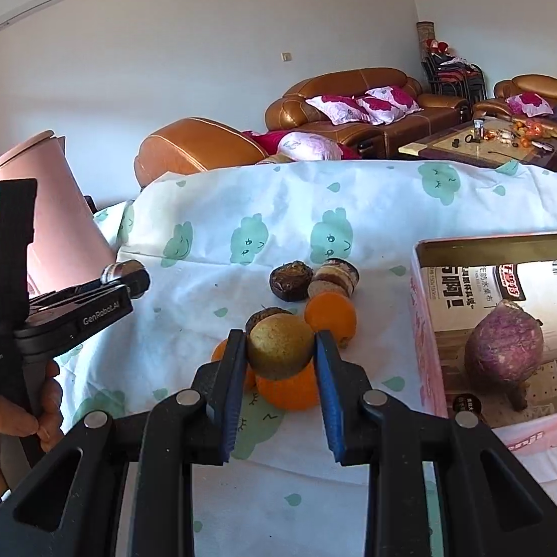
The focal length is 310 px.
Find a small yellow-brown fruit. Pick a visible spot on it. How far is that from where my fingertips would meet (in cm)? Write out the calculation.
Where the fingertips would meet: at (280, 344), depth ≈ 12.9 cm
Small yellow-brown fruit: at (280, 340), depth ≈ 11.0 cm
Ahead = object depth − fingertip depth = 11.0 − 12.9 = -1.9 cm
Right of the fingertips ≈ 0.0 cm
Down from the fingertips ≈ -0.7 cm
Straight-line distance = √(ahead² + right² + down²) = √((-1.9)² + 0.0² + (-0.7)²) = 2.0 cm
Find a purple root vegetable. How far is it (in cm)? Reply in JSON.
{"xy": [504, 349], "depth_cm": 12.0}
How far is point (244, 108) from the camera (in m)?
2.417
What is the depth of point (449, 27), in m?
2.802
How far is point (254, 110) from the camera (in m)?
2.471
